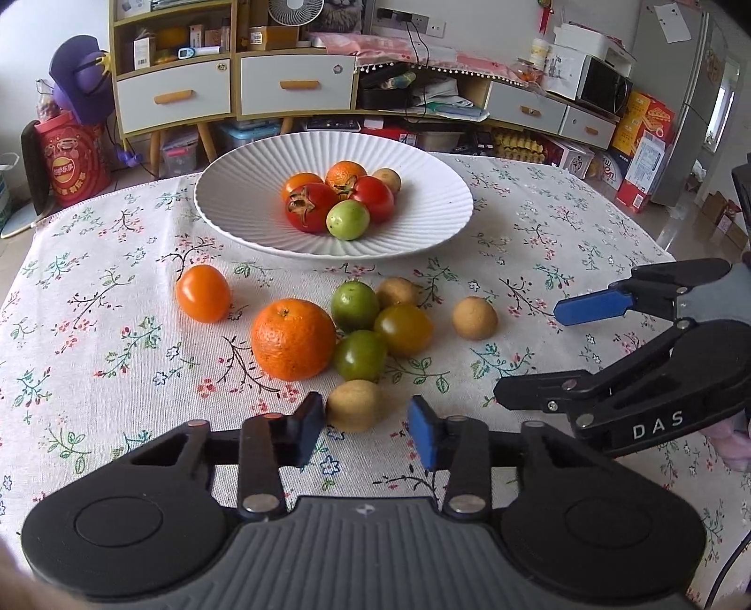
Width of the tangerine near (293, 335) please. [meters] That'd be about 0.040 m.
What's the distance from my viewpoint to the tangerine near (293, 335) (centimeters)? That's 15.2 cm.
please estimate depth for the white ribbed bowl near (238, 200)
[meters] The depth is 0.234 m.
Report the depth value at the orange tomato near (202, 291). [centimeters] The camera is 17.8 cm from the orange tomato near (202, 291).
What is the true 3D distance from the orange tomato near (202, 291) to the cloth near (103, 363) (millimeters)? 77 mm
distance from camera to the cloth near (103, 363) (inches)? Approximately 6.3 in.
